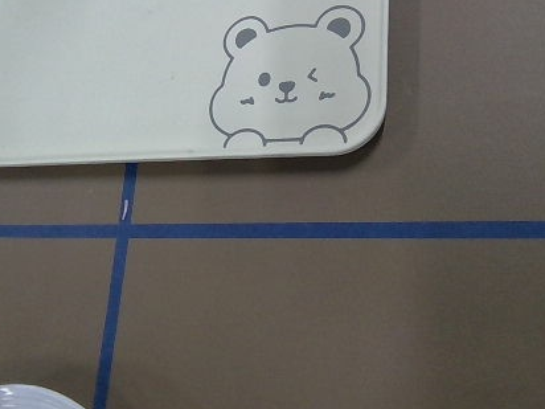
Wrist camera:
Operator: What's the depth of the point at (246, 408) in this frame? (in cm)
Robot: About 38 centimetres from the camera.
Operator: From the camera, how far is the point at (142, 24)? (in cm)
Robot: Looks like 48 centimetres.
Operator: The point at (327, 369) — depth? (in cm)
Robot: It's about 37 centimetres away.
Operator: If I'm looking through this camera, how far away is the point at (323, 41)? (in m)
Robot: 0.42 metres.
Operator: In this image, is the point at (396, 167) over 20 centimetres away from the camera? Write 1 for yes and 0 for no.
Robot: 1
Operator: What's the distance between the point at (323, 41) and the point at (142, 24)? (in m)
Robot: My estimate is 0.15 metres.
